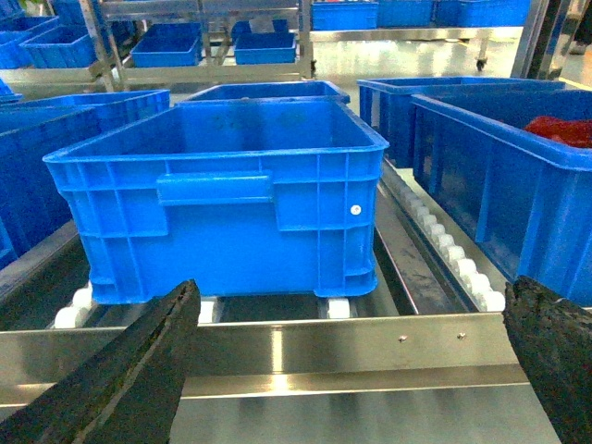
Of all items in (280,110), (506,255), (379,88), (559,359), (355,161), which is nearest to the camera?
(559,359)

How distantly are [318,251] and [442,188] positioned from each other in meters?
0.36

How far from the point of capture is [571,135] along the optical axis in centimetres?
65.1

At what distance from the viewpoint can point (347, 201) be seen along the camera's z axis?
0.35 metres

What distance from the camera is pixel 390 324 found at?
1.116 ft

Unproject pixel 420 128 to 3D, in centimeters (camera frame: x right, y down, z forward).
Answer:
(22.8, -19.7, 71.0)

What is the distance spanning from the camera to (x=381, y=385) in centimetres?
35.7

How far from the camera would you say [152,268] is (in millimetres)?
373

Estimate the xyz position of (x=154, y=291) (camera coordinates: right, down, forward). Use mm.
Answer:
(-154, 64, 387)

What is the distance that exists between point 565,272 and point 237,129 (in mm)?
591

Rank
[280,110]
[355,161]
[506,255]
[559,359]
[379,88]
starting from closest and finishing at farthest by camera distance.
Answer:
[559,359] → [355,161] → [506,255] → [280,110] → [379,88]

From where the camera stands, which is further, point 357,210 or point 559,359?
point 357,210

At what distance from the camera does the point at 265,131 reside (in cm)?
73.6

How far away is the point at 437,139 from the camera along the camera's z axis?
2.006 ft

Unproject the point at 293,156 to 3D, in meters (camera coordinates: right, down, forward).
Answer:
(-0.007, -0.065, 0.327)

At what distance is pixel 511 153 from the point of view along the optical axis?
15.64 inches

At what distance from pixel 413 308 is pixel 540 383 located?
279 millimetres

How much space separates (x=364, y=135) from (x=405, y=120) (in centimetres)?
42.0

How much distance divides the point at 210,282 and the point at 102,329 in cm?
10.5

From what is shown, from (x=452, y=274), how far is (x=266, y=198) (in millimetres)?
281

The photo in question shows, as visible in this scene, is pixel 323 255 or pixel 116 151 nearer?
pixel 323 255

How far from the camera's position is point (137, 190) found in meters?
0.34

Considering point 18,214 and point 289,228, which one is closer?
point 289,228
